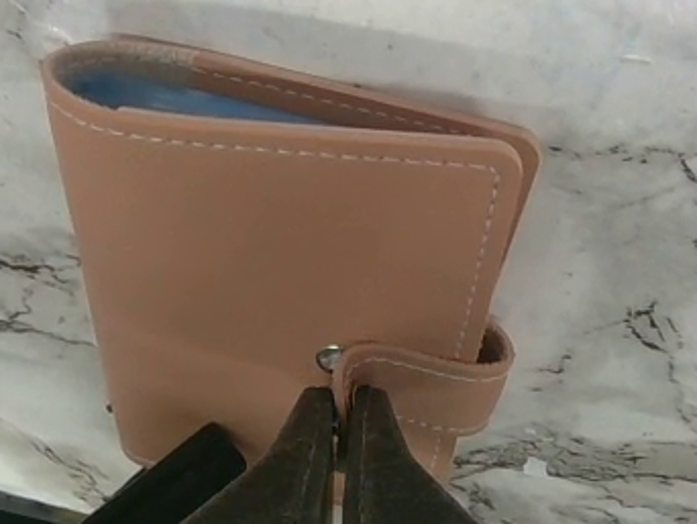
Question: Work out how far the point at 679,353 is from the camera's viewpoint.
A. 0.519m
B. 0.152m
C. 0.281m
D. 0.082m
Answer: B

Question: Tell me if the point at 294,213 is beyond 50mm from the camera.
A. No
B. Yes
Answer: B

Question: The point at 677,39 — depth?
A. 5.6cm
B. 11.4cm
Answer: B

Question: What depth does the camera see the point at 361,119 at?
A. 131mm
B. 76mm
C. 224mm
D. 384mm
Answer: A

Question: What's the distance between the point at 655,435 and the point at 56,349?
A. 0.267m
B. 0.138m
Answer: B

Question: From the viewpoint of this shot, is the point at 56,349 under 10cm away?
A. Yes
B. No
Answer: B

